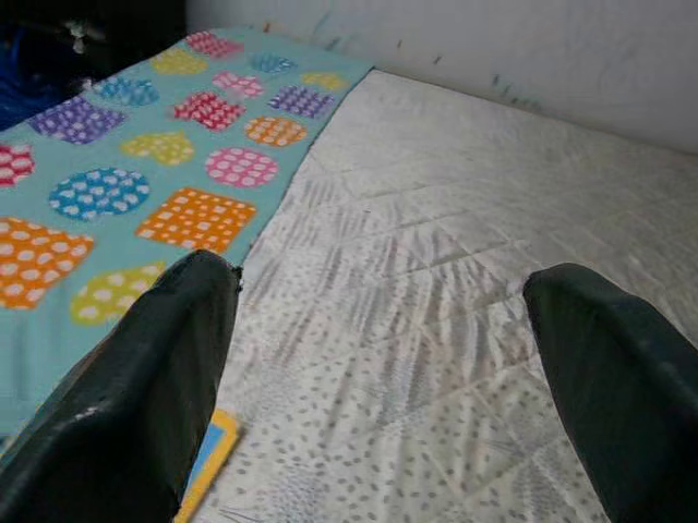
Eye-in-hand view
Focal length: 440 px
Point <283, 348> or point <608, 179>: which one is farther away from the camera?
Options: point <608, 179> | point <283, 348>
point <608, 179>
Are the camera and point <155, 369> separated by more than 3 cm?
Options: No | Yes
Yes
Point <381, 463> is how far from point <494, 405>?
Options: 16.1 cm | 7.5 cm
16.1 cm
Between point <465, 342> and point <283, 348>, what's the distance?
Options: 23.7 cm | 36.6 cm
23.7 cm
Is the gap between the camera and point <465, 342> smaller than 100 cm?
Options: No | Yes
Yes
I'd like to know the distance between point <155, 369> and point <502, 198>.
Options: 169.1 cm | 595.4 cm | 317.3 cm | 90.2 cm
90.2 cm
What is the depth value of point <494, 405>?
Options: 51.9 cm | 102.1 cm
51.9 cm
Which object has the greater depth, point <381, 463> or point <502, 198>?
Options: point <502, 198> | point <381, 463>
point <502, 198>
